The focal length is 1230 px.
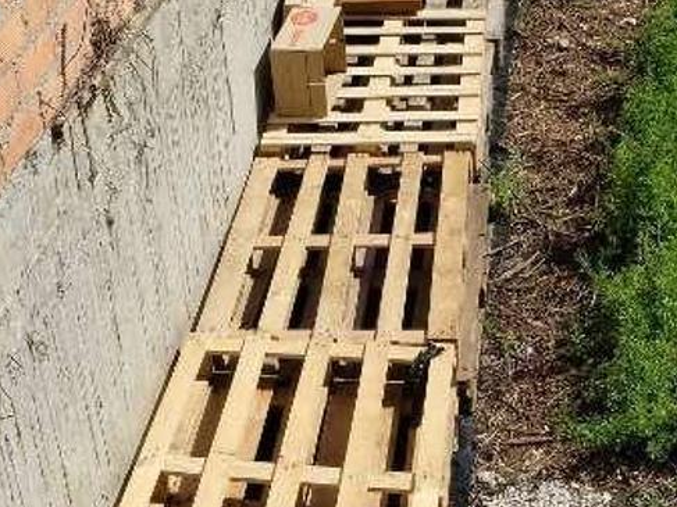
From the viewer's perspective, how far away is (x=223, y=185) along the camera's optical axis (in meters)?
4.49

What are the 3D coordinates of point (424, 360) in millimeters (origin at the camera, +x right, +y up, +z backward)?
(258, -320, -3687)

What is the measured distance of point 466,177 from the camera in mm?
4656

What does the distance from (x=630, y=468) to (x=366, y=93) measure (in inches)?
80.5

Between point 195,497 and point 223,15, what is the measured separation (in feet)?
6.22

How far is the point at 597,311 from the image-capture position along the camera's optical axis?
4.51 meters

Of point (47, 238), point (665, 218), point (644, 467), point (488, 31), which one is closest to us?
point (47, 238)

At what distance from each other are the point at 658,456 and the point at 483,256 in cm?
102

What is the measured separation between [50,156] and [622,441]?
6.62 ft

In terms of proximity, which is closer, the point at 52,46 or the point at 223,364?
the point at 52,46

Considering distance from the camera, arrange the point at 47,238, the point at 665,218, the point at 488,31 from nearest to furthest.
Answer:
the point at 47,238, the point at 665,218, the point at 488,31

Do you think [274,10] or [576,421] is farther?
[274,10]

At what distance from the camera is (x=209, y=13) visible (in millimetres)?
4248

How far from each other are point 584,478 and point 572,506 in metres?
0.13

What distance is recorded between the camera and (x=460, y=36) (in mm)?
5840

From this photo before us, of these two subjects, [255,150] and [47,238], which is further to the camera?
[255,150]

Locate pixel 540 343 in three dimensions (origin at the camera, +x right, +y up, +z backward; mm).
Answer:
(733, -328, -4471)

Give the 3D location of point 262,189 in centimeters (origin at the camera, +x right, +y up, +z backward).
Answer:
(-29, 24, -468)

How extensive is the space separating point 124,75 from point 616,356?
1.90 m

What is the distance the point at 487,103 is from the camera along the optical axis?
5.52 metres

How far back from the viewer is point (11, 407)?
110 inches

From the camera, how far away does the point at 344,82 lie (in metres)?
5.33

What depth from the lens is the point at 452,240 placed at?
4.29m
